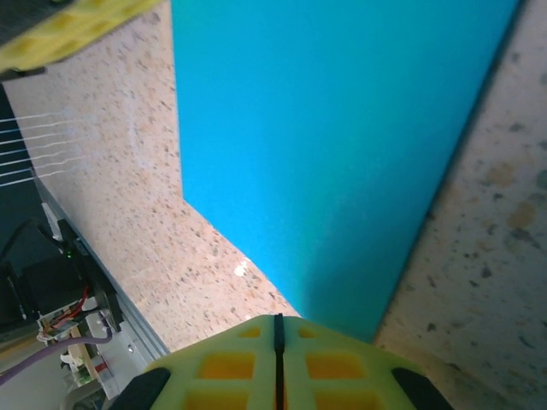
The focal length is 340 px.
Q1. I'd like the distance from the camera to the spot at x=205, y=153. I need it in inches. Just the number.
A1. 4.6

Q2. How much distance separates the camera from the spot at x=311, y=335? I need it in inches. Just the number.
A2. 3.1

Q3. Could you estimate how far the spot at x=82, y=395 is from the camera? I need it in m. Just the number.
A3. 1.550

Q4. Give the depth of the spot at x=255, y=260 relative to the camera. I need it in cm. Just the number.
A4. 11.5

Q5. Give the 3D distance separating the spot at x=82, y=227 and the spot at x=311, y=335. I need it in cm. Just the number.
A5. 38.5

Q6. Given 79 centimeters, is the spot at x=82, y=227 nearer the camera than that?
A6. Yes

